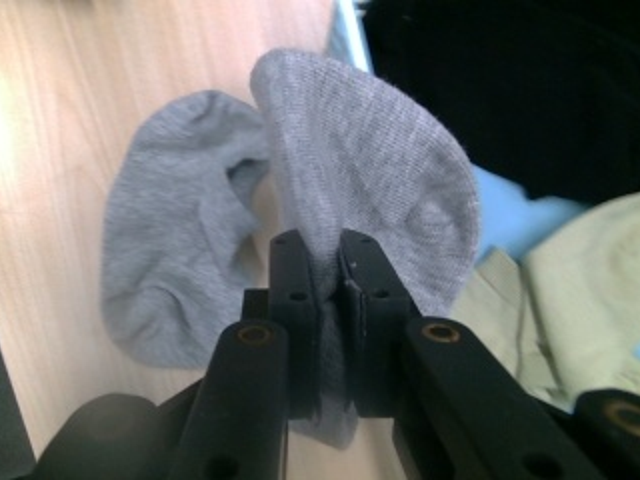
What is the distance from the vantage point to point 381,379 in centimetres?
7.9

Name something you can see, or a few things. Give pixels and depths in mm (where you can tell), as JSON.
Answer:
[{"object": "table", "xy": [61, 121], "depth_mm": 217}, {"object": "grey sock", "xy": [379, 181]}]

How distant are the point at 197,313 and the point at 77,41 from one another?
0.155 metres

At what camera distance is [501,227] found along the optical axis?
241 mm

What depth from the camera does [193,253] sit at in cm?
22.1

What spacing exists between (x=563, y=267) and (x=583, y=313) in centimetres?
2.7

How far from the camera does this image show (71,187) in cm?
22.0

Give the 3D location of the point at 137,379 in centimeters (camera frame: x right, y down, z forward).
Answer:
(-10.1, 7.7, 23.1)

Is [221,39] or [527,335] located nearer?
[221,39]

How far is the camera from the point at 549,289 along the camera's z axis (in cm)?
23.8

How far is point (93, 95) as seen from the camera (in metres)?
0.218

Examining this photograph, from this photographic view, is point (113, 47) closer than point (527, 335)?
Yes

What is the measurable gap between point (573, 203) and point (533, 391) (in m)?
0.103

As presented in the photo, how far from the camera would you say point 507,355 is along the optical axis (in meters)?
0.242

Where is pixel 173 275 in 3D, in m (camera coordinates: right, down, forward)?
(-0.077, 0.018, 0.222)

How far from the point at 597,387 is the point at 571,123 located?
0.139 m

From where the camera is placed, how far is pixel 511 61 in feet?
0.750
